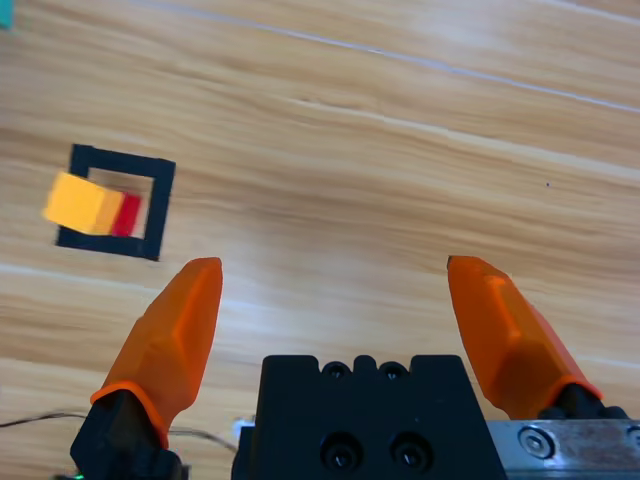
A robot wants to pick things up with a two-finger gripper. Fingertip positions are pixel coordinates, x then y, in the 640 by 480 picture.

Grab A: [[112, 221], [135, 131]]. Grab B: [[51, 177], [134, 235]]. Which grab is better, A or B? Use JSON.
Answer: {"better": "B", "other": "finger_hits_object"}

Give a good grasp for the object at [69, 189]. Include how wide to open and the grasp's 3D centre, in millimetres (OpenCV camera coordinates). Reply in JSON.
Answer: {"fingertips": [[90, 247], [96, 165]], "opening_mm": 71, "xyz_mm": [-197, -36, 339]}

